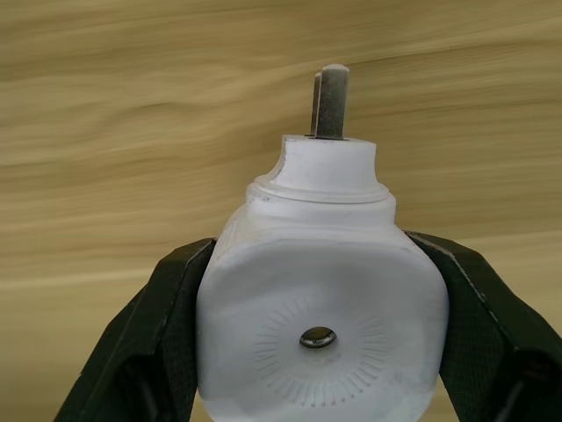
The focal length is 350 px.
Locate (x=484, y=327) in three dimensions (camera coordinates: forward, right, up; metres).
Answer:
(0.063, 0.038, -0.021)

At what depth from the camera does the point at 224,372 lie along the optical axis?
7.6cm

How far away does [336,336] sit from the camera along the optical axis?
0.259ft

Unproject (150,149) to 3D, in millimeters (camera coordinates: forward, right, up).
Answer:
(130, -50, 24)

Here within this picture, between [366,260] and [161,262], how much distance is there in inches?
1.80

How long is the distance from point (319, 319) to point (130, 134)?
101 millimetres

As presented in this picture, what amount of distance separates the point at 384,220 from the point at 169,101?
9.2 centimetres

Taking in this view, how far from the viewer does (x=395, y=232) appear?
77mm

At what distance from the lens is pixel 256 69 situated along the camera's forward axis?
0.394 feet

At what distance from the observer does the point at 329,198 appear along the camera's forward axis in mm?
75

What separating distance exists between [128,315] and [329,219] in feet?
0.15

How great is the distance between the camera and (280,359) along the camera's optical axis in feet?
0.26

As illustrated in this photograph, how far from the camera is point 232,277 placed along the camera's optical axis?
0.07 metres

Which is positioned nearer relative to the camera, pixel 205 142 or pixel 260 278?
pixel 260 278

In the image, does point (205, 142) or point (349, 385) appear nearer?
point (349, 385)

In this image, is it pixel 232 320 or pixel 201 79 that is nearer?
pixel 232 320

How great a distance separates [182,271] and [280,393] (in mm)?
36

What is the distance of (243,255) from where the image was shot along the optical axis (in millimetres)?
69

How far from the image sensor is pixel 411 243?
2.96 inches

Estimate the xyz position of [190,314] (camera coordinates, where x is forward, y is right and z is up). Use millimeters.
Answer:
(74, -20, -22)

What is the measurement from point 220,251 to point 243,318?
1.5 centimetres
